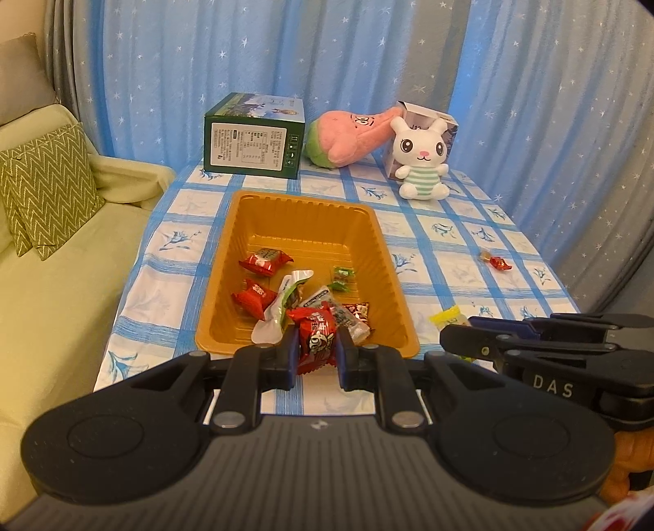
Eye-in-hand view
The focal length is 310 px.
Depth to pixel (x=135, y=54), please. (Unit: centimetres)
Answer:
79.6 cm
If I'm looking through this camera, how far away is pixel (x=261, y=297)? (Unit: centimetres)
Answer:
34.5 cm
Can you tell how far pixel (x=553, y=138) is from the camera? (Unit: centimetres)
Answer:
70.7 cm
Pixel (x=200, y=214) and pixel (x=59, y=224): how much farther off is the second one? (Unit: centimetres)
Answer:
28.3 cm
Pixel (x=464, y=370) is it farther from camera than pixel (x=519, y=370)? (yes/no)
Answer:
No
